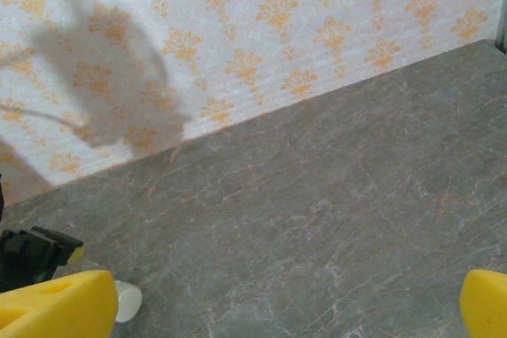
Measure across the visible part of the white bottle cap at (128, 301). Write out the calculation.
True span ≈ 4.3 cm
Opposite edges: (128, 282), (129, 320)
Span in pixels = √((129 − 128)² + (320 − 282)²) = 38 px
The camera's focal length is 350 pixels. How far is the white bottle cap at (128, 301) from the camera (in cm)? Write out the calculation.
Depth = focal length × true span ÷ span in pixels = 350 × 4.3 ÷ 38 = 39.6 cm
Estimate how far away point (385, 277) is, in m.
0.36
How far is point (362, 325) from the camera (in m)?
0.34
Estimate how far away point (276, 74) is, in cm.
55.1
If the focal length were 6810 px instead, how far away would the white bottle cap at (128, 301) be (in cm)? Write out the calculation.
Depth = focal length × true span ÷ span in pixels = 6810 × 4.3 ÷ 38 = 770.6 cm
